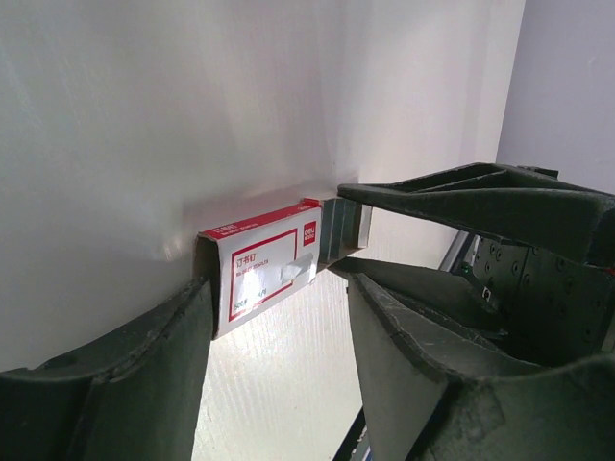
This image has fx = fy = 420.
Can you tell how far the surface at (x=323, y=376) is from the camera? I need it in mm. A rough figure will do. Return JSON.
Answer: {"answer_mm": 278}
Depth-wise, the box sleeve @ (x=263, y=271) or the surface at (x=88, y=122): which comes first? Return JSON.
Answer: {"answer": "surface at (x=88, y=122)"}
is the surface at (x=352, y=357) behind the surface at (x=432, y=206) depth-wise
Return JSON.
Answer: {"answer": true}
